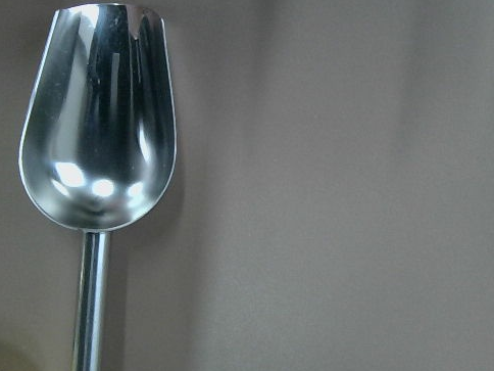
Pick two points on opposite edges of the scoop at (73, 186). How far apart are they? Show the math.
Actual size ≈ 8.5 cm
Edge pixels: (20, 176), (156, 203)
Apparent size = √((156 − 20)² + (203 − 176)²) = 139 px
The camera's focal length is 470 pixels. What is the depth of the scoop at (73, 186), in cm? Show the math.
Distance from the camera = focal length × actual size / apparent size = 470 × 8.5 / 139 = 28.7 cm
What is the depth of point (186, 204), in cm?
33.3
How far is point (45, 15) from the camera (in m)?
0.319
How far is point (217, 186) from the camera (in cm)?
32.9
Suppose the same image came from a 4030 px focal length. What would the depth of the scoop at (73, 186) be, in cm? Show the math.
Distance from the camera = focal length × actual size / apparent size = 4030 × 8.5 / 139 = 246.4 cm
